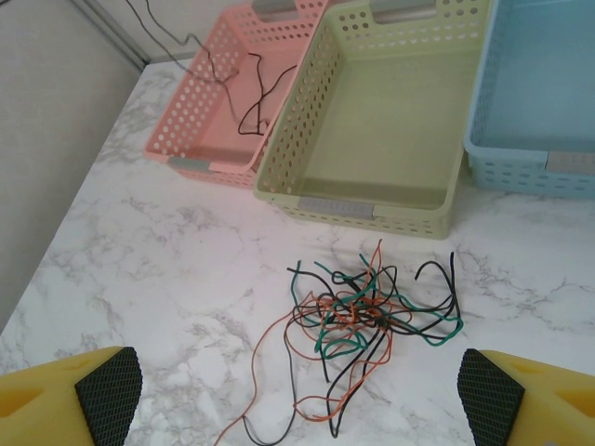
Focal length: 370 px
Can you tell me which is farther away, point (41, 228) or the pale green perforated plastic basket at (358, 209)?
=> I think point (41, 228).
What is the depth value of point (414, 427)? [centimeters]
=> I'd estimate 32.5 centimeters.
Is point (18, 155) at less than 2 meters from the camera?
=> yes
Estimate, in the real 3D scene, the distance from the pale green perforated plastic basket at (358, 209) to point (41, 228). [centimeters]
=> They're about 67.4 centimeters apart.
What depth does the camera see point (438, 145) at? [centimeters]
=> Its depth is about 42.4 centimeters.
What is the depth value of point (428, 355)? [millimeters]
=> Roughly 344 millimeters.
